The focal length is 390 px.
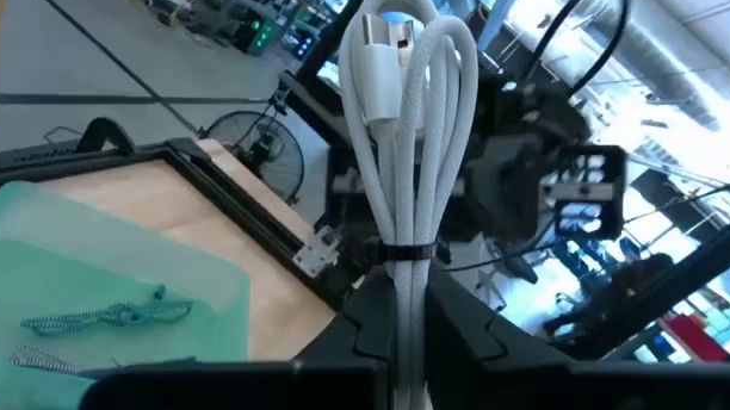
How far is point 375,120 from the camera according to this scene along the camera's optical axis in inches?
3.50

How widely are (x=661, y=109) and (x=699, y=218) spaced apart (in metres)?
1.30

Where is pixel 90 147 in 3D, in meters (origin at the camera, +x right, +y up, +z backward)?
(-0.397, 0.083, -0.555)

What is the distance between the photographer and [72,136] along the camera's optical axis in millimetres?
1838

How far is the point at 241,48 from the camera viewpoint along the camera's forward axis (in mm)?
4343

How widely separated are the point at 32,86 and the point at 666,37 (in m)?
5.38

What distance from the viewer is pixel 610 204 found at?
0.23 metres

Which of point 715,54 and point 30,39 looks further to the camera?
point 715,54

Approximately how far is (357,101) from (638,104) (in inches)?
204.01

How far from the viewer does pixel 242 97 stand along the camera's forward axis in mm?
3619

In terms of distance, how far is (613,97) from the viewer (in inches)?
169.52

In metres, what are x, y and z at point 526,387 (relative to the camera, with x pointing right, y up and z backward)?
(0.019, -0.021, -0.044)

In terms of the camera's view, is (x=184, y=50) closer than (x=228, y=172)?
No

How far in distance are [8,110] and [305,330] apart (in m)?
1.97

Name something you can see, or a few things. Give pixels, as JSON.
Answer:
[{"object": "tie", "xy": [409, 252]}]

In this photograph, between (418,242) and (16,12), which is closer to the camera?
(418,242)

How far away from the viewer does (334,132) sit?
101.7cm

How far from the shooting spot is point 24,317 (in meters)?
0.34
